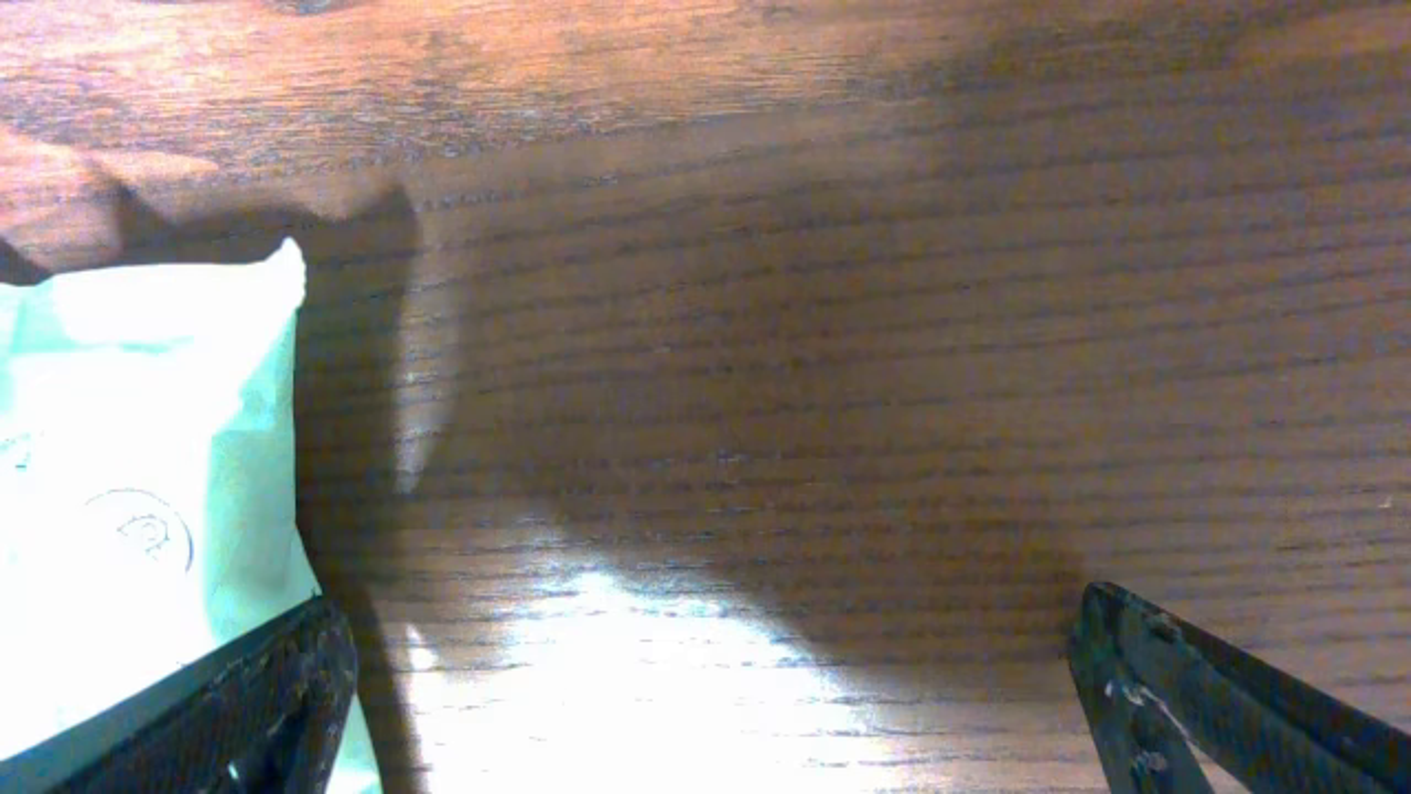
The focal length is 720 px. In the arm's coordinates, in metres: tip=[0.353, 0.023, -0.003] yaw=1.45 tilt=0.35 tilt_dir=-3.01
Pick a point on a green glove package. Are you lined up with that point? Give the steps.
Green glove package: pixel (155, 561)
Where the gripper would land: (703, 630)
Offset right in the picture ≈ -0.057 m
Offset up in the picture ≈ 0.017 m
Picture right, in the arm's axes = (cos(yaw), sin(yaw)) = (cos(1.45), sin(1.45)) = (0.121, 0.993)
Picture up, in the arm's axes = (-sin(yaw), cos(yaw)) = (-0.993, 0.121)
Move = offset right · picture right + offset up · picture up = -0.057 · (0.121, 0.993) + 0.017 · (-0.993, 0.121) = (-0.024, -0.055) m
Goal = tip + move = (0.353, 0.023) + (-0.024, -0.055) = (0.329, -0.032) m
Distance to move = √((-0.024)² + (-0.055)²) = 0.060 m
Lined up (within 0.02 m)? 0.060 ≥ 0.02, so no
